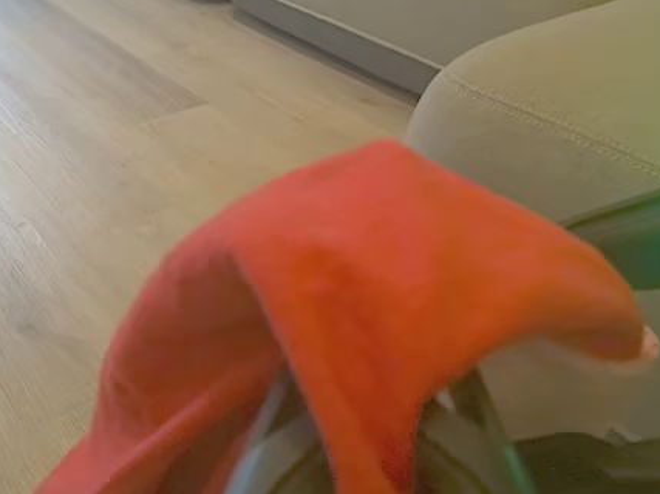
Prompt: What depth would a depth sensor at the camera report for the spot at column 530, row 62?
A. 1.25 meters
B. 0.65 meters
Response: B.

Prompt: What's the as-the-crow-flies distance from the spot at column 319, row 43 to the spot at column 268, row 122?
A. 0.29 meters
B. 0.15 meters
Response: A.

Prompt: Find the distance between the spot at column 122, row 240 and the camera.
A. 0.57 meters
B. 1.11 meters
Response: B.

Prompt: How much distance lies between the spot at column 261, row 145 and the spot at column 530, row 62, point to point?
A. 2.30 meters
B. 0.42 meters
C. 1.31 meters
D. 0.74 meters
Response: D.

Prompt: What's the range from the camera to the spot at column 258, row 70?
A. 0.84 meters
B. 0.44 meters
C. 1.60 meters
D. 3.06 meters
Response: C.

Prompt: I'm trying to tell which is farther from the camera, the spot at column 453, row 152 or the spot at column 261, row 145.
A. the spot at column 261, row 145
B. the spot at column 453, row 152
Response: A.

